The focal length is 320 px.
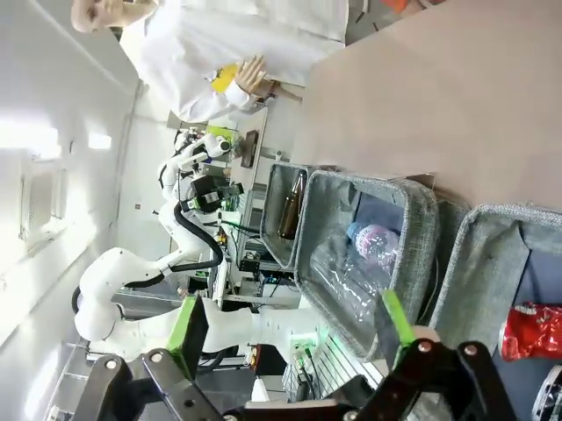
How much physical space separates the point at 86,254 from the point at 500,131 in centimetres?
469.3

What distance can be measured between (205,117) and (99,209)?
155.58 inches

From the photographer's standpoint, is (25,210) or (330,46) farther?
(25,210)

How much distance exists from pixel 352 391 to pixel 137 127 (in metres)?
5.487

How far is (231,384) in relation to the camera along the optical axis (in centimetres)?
347.6

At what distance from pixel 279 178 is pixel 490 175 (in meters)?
0.627

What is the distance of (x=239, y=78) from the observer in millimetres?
953

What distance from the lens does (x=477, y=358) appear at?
0.082m

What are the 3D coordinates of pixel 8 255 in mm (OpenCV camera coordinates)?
(-2259, 318, 1906)

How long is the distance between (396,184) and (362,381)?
456 mm

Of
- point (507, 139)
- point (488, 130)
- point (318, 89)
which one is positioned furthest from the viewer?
point (318, 89)

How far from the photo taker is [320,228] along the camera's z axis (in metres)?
0.603

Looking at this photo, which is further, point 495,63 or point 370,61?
point 370,61

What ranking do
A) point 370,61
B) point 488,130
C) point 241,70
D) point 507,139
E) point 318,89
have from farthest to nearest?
point 241,70 → point 318,89 → point 370,61 → point 488,130 → point 507,139

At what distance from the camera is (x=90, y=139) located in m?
3.532

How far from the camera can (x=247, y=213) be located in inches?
86.57

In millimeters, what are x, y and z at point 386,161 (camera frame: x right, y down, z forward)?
(180, -95, 518)

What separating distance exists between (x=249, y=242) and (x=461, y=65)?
2.297m

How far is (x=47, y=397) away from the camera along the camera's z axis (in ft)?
7.642

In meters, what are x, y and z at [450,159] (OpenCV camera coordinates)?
(0.224, -0.077, 0.374)

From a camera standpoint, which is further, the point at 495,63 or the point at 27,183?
the point at 27,183

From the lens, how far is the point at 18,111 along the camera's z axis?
6.206 ft

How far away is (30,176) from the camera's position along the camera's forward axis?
2215mm
